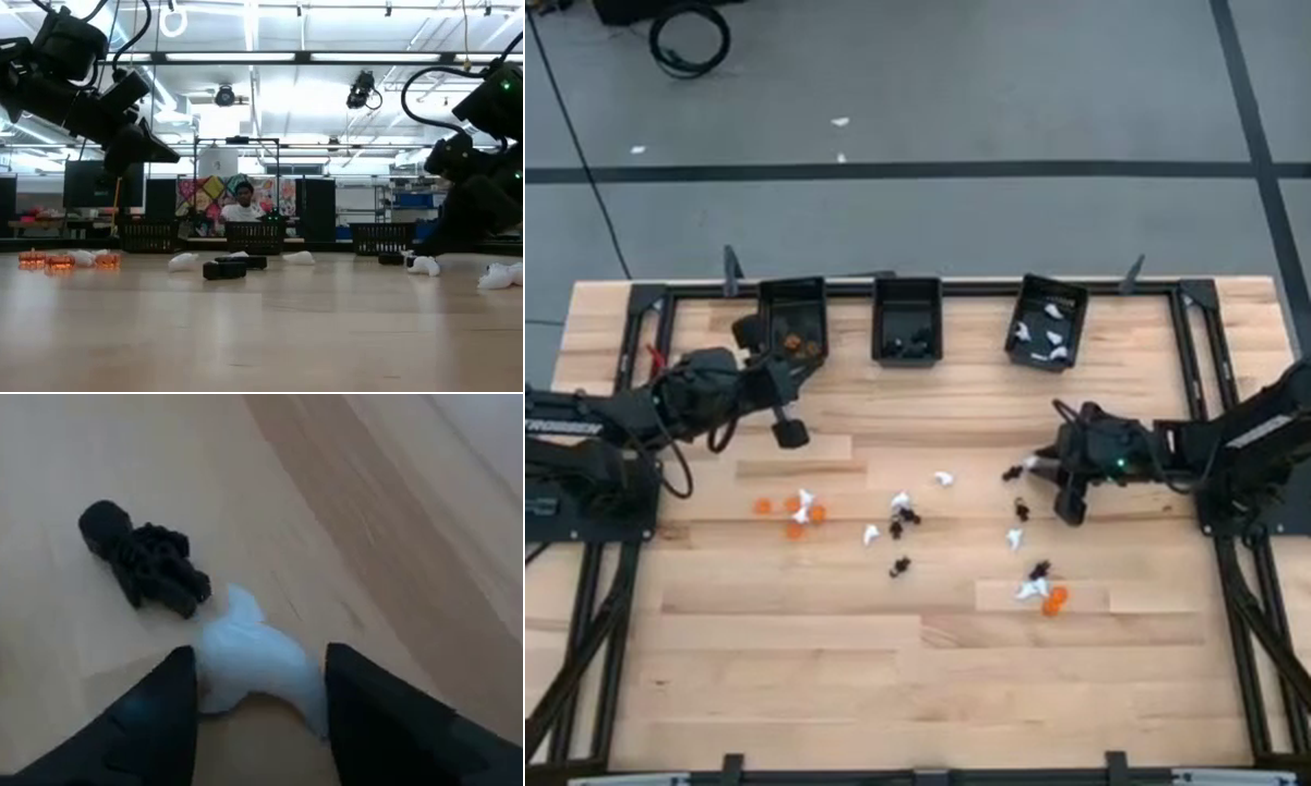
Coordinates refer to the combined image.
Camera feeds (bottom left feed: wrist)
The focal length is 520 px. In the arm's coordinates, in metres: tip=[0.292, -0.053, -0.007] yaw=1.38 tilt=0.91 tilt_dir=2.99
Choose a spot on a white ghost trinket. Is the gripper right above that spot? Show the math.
White ghost trinket: at (251, 665)
Going straight down, the gripper lands at: (258, 667)
Offset right in the picture ~ -0.002 m
Offset up in the picture ~ -0.002 m
Picture right, in the arm's axes = (cos(yaw), sin(yaw)) = (cos(1.38), sin(1.38)) = (0.190, 0.982)
Picture up, in the arm's axes = (-sin(yaw), cos(yaw)) = (-0.982, 0.190)
Move = offset right * picture right + offset up * picture up = -0.002 * (0.190, 0.982) + (-0.002) * (-0.982, 0.190) = (0.002, -0.002) m
Goal = tip + move = (0.292, -0.053) + (0.002, -0.002) = (0.294, -0.055) m
Distance to move = sqrt(0.002**2 + (-0.002)**2) = 0.003 m
Lined up (within 0.02 m)? 0.003 < 0.02, so yes
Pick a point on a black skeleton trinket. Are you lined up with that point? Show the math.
Black skeleton trinket: at (147, 557)
Going straight down, the gripper lands at: (258, 667)
Offset right in the picture ~ -0.024 m
Offset up in the picture ~ 0.023 m
Picture right, in the arm's axes = (cos(yaw), sin(yaw)) = (cos(1.38), sin(1.38)) = (0.190, 0.982)
Picture up, in the arm's axes = (-sin(yaw), cos(yaw)) = (-0.982, 0.190)
Move = offset right * picture right + offset up * picture up = -0.024 * (0.190, 0.982) + 0.023 * (-0.982, 0.190) = (-0.027, -0.019) m
Goal = tip + move = (0.292, -0.053) + (-0.027, -0.019) = (0.265, -0.072) m
Distance to move = sqrt((-0.027)**2 + (-0.019)**2) = 0.033 m
Lined up (within 0.02 m)? 0.033 >= 0.02, so no
